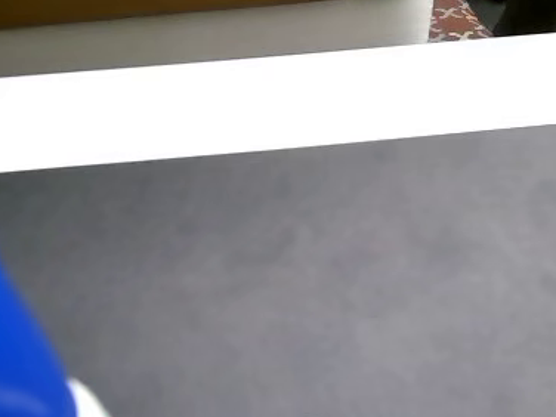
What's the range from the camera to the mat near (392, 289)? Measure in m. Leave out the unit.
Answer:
0.163
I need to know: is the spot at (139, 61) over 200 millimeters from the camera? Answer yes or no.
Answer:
Yes
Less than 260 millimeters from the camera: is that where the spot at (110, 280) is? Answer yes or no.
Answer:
Yes
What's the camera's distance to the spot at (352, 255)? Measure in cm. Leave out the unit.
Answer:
17.3
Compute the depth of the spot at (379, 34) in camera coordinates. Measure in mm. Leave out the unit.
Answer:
375
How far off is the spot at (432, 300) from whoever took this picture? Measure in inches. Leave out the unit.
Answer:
6.3
